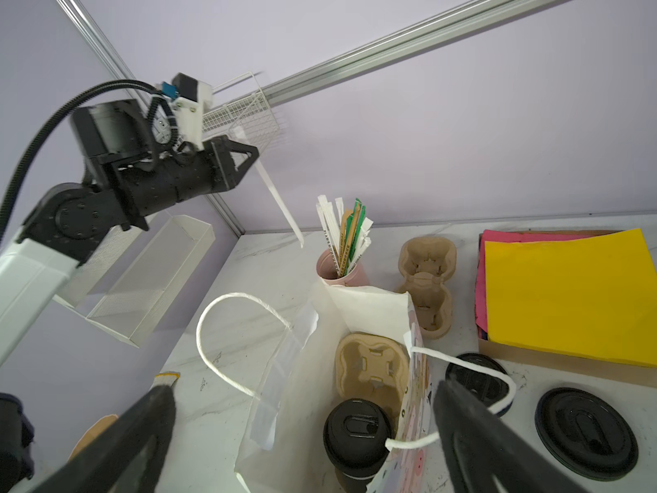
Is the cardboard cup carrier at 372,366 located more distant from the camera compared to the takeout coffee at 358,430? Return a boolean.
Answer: True
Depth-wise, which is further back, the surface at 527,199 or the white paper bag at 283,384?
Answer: The surface at 527,199, by depth.
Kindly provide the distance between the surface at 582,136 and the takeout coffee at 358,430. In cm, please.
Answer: Approximately 56.8 centimeters.
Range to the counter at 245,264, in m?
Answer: Roughly 0.879 meters from the viewpoint.
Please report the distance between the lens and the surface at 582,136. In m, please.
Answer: The depth is 0.506 meters.
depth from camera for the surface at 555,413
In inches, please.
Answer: Looks like 15.3 inches.
